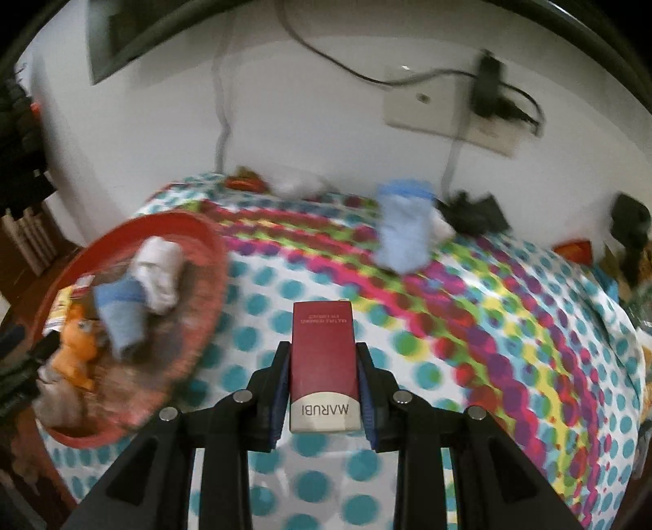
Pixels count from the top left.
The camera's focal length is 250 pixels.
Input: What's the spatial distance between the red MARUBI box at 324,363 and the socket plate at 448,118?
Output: 29.7 cm
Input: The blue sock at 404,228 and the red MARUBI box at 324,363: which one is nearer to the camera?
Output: the red MARUBI box
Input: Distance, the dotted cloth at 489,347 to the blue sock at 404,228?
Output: 13.9 cm
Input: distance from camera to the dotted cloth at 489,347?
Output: 18.5 cm
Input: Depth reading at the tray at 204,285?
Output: 24.8 cm
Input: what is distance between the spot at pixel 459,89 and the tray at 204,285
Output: 36.4 cm
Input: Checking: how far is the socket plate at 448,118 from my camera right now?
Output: 22.2 cm
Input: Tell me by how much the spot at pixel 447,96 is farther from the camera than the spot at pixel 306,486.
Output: 7.7 cm
